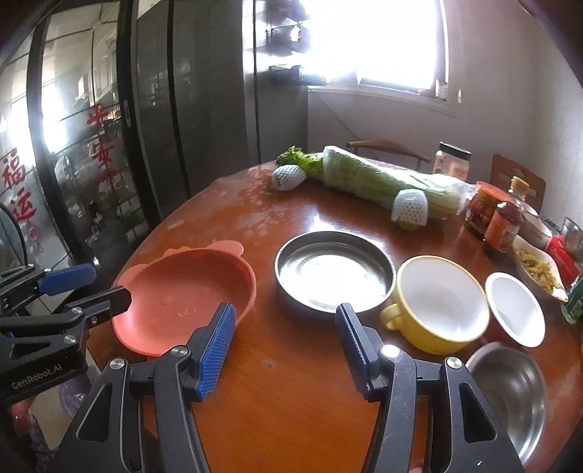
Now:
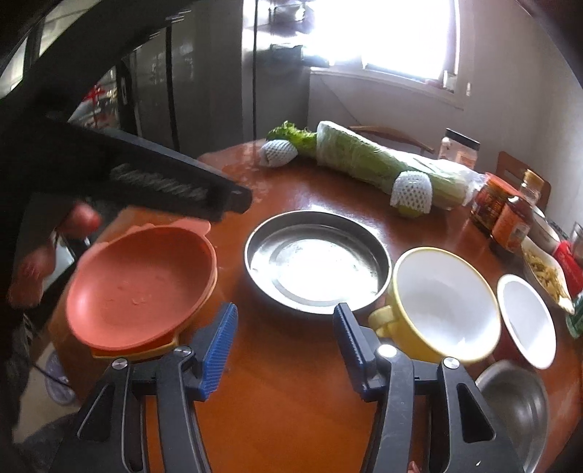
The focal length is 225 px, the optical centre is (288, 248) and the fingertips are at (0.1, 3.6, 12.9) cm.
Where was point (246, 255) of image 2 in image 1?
[276, 271]
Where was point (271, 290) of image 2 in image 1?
[299, 299]
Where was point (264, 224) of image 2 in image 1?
[287, 244]
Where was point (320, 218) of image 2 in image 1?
[332, 236]
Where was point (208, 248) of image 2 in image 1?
[246, 267]
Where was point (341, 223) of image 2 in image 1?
[350, 240]
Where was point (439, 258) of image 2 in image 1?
[436, 264]
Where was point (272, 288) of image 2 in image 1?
[302, 298]
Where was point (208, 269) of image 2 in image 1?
[248, 285]
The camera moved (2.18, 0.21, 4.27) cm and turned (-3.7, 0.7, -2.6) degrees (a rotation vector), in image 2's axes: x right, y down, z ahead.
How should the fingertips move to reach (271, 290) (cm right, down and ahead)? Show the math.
In image 1: (299, 299)
Lens distortion: small
Without the rotation = (299, 299) rotated by (3.7, -0.7, 2.6) degrees = (294, 284)
Shift in x = 294 - 271 = 23 px
Pixels from centre = 294 - 288 = 6 px
Depth = (focal length × move right - pixels from centre × move ahead) / shift = (225 × 2.18 - 6 × 4.27) / 23 = (490.5 - 25.62) / 23 = 464.88 / 23 = 20.2 cm
Right of the camera = (x - centre x) × depth / focal length = (271 - 288) × 20.2 / 225 = -1.5 cm
Down from the camera = (y - centre y) × depth / focal length = (290 - 248) × 20.2 / 225 = 3.8 cm
Offset = (right, down, depth) - fingertips = (-1.5, 3.8, 20.2) - (0.1, 3.6, 12.9) = (-1.6, 0.2, 7.3) cm
Would the fingertips close on that exact spot? no
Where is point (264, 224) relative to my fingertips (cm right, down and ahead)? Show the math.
In image 1: (287, 244)
Lens distortion: small
Without the rotation = (287, 244) rotated by (3.7, -0.7, 2.6) degrees = (285, 229)
Shift in x = 285 - 264 = 21 px
Pixels from centre = 285 - 288 = -3 px
Depth = (focal length × move right - pixels from centre × move ahead) / shift = (225 × 2.18 - (-3) × 4.27) / 21 = (490.5 - (-12.81)) / 21 = 503.31 / 21 = 24.0 cm
Right of the camera = (x - centre x) × depth / focal length = (264 - 288) × 24.0 / 225 = -2.6 cm
Down from the camera = (y - centre y) × depth / focal length = (224 - 248) × 24.0 / 225 = -2.6 cm
Offset = (right, down, depth) - fingertips = (-2.6, -2.6, 24.0) - (0.1, 3.6, 12.9) = (-2.7, -6.2, 11.1) cm
Would the fingertips close on that exact spot? no
